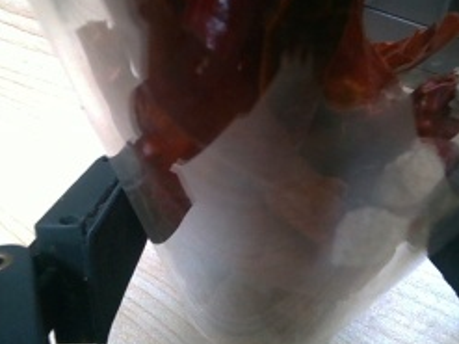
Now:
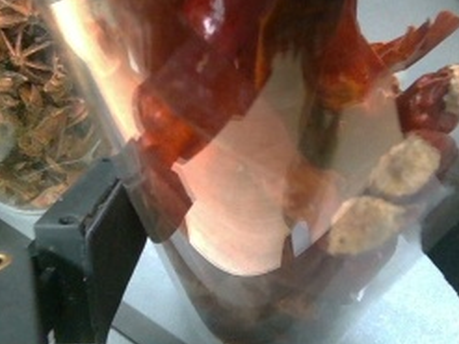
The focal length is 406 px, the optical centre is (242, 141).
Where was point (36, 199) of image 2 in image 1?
out of view
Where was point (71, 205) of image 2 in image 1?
on the gripper
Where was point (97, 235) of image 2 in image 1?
on the gripper
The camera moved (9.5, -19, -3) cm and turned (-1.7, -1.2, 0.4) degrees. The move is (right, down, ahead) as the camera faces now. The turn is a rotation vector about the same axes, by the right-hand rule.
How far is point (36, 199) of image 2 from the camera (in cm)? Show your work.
Match in image 1: out of view, so can't triangulate
Depth ≈ 15.5 cm
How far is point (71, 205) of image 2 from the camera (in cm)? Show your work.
Match in image 1: it moves with the camera, so can't triangulate
Depth ≈ 7.3 cm
